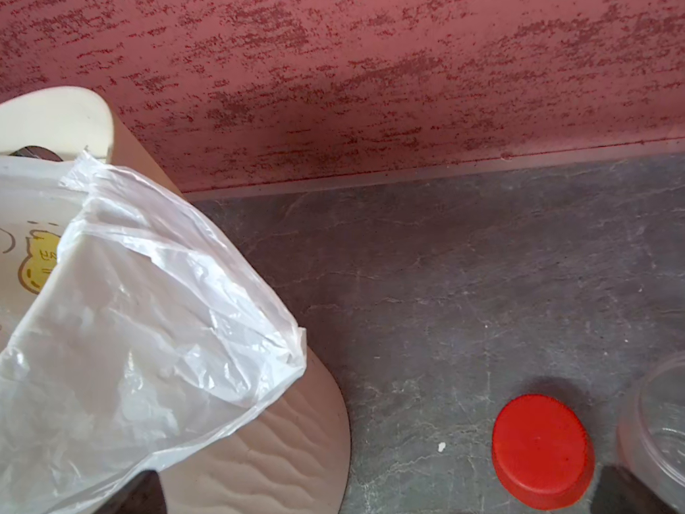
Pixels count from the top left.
Prompt: Would you agree or disagree with calling it a mistake to say the red lid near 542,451 is right of the gripper from the camera's view?
Response: Disagree.

Prompt: With x increasing rightward, is the step dx from the white bag near 151,349 to the image centre positive?
Response: Yes.

Prompt: Should a hand pushing the red lid toward the gripper rest on its left side, camera's view?
Response: No.

Prompt: In photo terms, if a rope tied to the white bag near 151,349 is pulled rightwards, does the white bag near 151,349 move away from the centre or toward the centre?
Response: Toward the centre.

